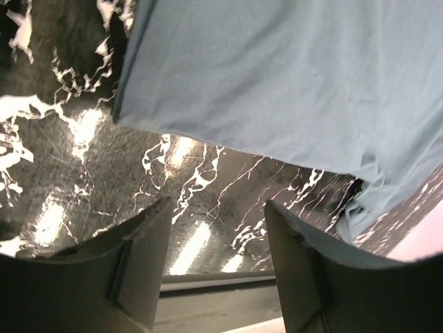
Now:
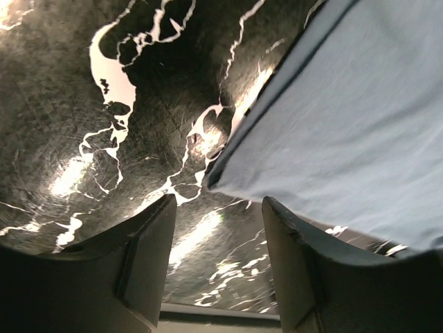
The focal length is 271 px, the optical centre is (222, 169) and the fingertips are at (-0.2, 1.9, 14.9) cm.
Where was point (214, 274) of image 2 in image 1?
[234, 239]
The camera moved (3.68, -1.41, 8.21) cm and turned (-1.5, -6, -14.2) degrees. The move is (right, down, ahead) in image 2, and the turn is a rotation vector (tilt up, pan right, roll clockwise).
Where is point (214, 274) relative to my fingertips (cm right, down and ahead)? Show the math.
Same point in image 1: (234, 239)
Lens distortion: small
Without the rotation = (234, 239) rotated by (1.5, 6, 14.2) degrees = (245, 236)
Shift in y = 236 - 274 = -38 px
Pixels from centre = 236 - 169 = 67 px
Depth = (focal length · move down - pixels from centre · move ahead) / shift = (271 · (-1.41) - 67 · 8.21) / (-38) = (-382.11 - 550.07) / (-38) = -932.18 / (-38) = 24.5 cm
Right of the camera = (x - centre x) · depth / focal length = (214 - 222) · 24.5 / 271 = -0.7 cm
Down from the camera = (y - centre y) · depth / focal length = (274 - 169) · 24.5 / 271 = 9.5 cm
Offset = (right, down, depth) - fingertips = (-0.7, 9.5, 24.5) - (-0.2, 1.9, 14.9) = (-0.5, 7.6, 9.6) cm
Between the fingers? no
